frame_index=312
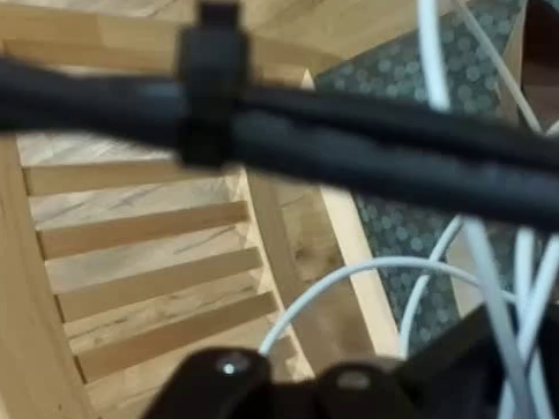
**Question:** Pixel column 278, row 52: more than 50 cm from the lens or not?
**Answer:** Yes

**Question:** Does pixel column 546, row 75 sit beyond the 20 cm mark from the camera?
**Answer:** Yes

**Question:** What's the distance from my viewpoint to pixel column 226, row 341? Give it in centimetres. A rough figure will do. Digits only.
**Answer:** 73

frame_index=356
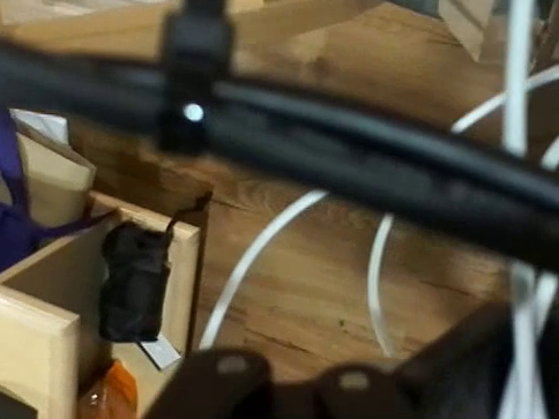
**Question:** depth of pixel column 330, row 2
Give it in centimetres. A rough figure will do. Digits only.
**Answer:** 80

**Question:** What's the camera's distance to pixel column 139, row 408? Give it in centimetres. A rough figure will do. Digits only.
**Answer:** 152

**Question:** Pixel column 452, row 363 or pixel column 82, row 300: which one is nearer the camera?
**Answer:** pixel column 452, row 363

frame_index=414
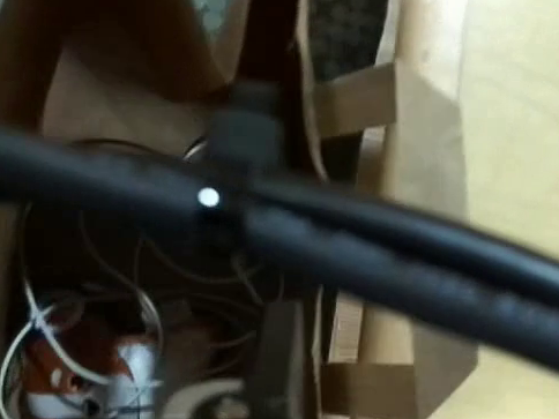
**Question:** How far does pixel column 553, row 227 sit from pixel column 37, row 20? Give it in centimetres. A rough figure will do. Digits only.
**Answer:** 23

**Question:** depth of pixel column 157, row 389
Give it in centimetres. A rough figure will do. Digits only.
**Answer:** 56

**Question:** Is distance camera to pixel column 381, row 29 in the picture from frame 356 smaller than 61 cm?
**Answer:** No

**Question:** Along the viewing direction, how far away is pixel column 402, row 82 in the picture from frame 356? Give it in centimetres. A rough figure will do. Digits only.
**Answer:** 131

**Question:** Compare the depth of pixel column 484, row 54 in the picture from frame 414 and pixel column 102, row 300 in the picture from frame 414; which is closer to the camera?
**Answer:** pixel column 484, row 54 in the picture from frame 414

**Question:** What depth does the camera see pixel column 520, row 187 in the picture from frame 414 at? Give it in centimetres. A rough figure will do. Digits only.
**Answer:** 36

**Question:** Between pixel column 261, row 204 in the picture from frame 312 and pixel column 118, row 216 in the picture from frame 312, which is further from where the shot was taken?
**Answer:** pixel column 261, row 204 in the picture from frame 312

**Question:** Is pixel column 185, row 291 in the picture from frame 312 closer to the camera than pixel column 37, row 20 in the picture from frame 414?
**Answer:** No

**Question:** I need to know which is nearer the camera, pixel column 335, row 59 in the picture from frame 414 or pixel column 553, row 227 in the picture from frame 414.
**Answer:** pixel column 553, row 227 in the picture from frame 414

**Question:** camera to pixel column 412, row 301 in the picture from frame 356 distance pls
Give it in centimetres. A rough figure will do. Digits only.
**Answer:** 143

